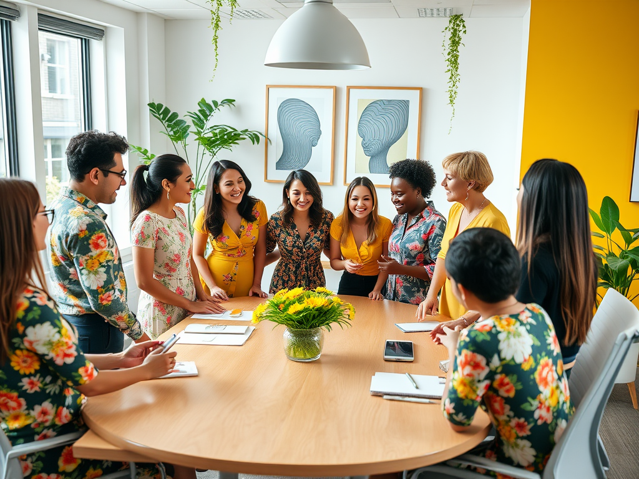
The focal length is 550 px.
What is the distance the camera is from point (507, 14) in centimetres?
455

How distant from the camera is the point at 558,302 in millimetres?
1805

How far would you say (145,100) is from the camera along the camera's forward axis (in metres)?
5.09

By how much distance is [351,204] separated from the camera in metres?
3.22

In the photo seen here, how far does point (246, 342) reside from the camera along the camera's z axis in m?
2.30

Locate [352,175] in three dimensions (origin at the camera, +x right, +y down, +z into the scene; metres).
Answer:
(0.31, -0.60, 5.14)

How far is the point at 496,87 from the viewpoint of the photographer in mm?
4762

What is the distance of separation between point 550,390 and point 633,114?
3.28m

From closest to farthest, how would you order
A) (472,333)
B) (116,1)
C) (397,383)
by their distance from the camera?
(472,333) → (397,383) → (116,1)

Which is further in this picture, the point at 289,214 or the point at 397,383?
the point at 289,214

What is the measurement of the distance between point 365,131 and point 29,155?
2.75 m

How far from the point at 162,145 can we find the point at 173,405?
13.2 feet

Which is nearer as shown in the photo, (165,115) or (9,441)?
(9,441)

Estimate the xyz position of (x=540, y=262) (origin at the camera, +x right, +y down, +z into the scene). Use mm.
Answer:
(709, 75, 1775)

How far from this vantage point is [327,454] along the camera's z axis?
143 cm

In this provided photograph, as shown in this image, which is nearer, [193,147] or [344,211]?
[344,211]

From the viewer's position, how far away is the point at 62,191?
2.24 meters

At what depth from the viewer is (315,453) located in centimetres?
143

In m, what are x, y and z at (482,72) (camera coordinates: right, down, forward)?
(1.41, -1.44, 4.76)

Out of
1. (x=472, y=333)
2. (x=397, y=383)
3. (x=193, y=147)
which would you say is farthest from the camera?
(x=193, y=147)

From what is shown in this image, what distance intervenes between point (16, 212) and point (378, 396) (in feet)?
3.93

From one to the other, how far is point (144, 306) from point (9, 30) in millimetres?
2359

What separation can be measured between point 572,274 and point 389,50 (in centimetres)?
359
